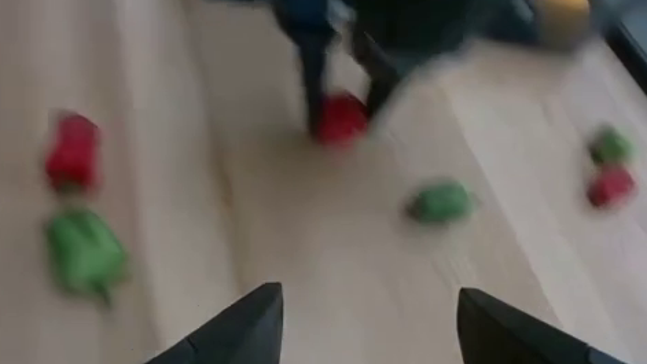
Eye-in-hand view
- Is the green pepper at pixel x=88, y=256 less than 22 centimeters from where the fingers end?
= Yes
